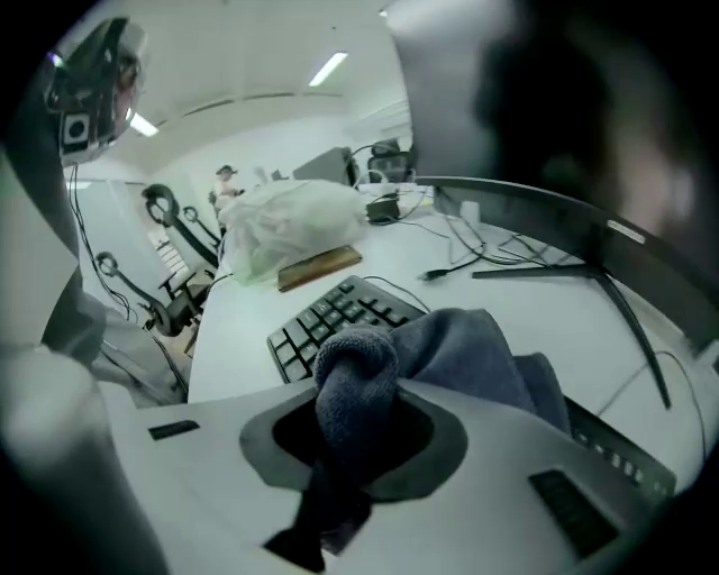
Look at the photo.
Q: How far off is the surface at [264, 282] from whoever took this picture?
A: Around 301 mm
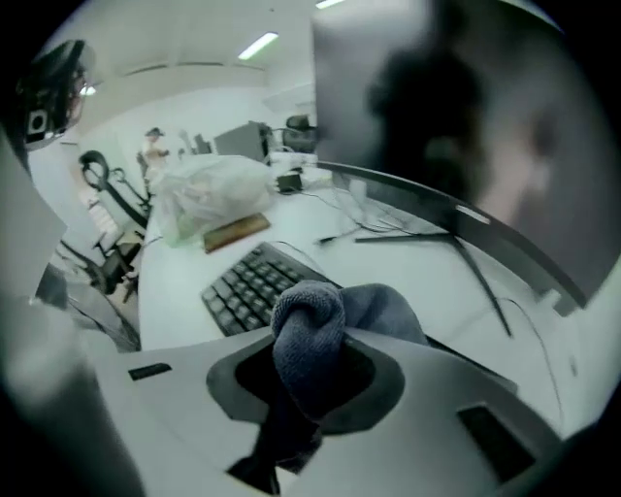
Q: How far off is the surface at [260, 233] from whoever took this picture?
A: Around 298 mm
